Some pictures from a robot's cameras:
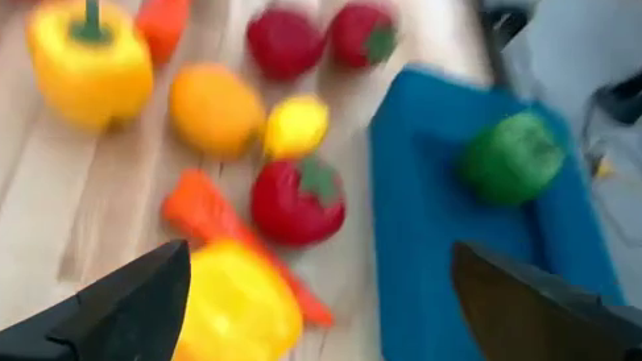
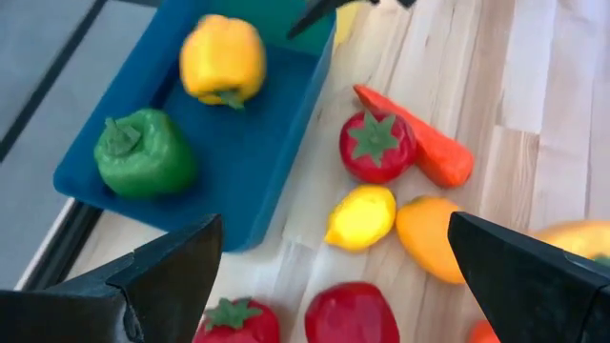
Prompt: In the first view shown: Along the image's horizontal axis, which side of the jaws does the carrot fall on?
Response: left

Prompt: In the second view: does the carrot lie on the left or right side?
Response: right

